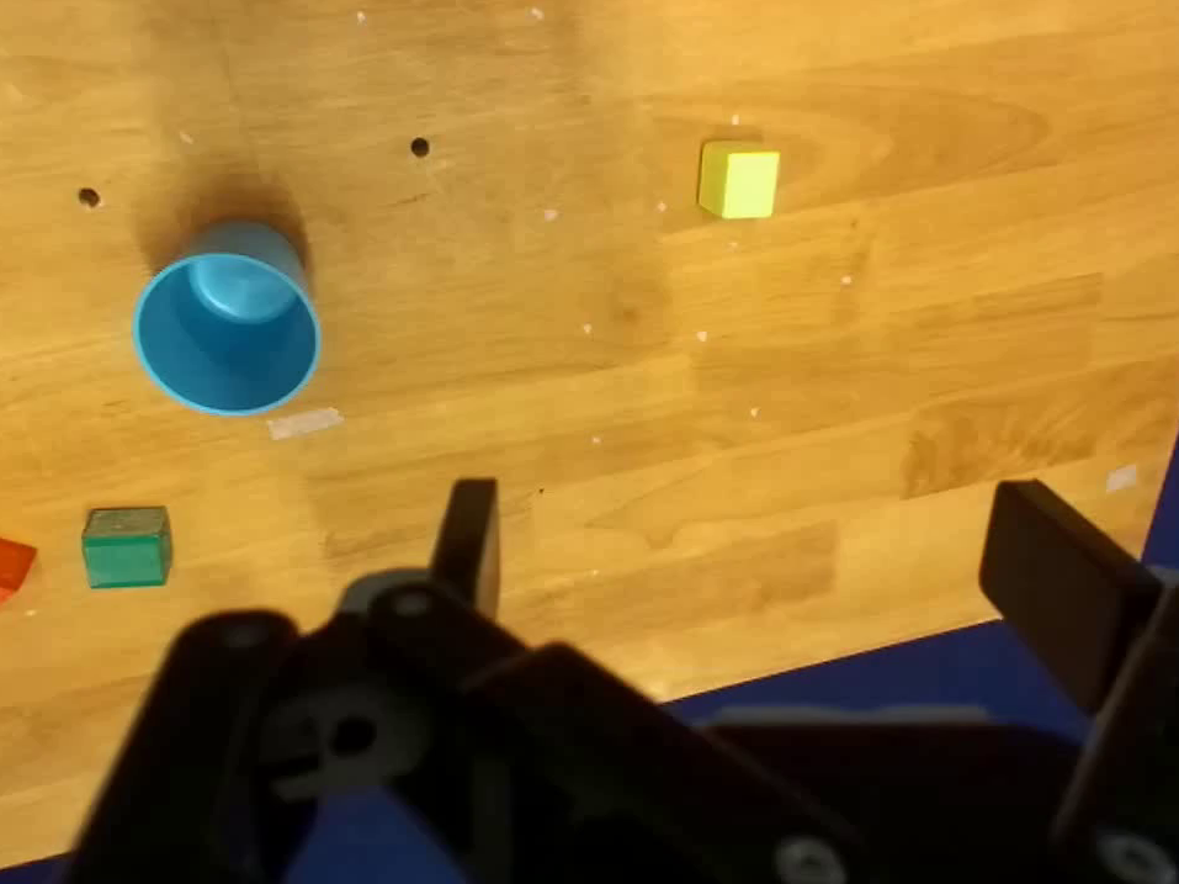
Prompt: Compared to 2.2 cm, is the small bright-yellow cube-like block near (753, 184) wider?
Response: Yes.

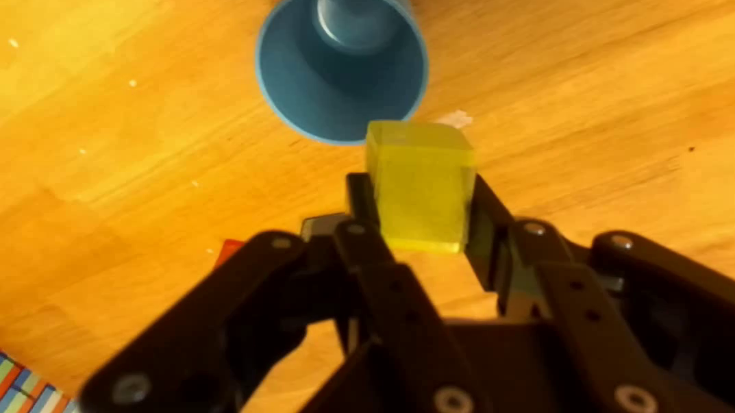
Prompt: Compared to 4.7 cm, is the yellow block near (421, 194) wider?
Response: No.

